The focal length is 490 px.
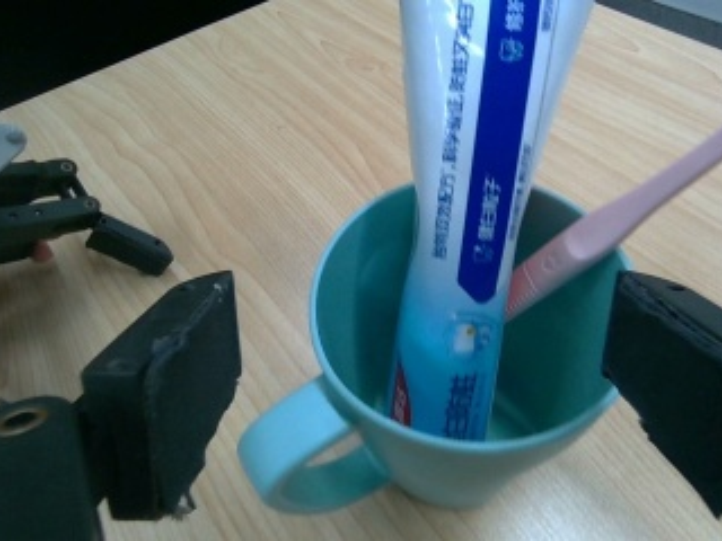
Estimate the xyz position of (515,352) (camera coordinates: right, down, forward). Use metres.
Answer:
(0.062, 0.033, 0.193)

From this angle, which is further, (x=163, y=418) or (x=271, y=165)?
(x=271, y=165)

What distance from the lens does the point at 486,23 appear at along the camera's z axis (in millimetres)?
105

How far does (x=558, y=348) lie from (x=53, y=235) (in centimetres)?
24.0

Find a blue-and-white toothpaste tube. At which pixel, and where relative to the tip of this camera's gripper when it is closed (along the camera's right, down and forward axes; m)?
(479, 170), offset (0.015, -0.032, 0.002)

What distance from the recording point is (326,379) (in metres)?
0.123

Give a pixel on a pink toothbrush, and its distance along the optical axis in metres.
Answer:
[641, 204], 0.119 metres

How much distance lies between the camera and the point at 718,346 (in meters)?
0.067

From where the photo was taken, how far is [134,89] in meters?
0.397

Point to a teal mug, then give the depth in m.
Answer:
(454, 467), 0.119 m

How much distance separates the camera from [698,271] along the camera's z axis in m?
0.238

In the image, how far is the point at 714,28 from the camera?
4.214 feet

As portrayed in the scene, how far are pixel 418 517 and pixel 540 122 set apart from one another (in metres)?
0.152

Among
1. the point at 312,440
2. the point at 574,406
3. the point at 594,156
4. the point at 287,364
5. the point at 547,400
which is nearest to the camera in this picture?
the point at 312,440

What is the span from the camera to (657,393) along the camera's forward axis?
78 millimetres

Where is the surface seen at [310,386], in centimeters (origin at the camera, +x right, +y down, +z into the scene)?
(-1.3, 3.0, 12.7)

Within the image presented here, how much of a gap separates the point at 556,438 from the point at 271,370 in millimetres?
155

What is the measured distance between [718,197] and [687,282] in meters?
0.068

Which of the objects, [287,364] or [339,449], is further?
[287,364]

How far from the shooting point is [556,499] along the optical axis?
0.186 m
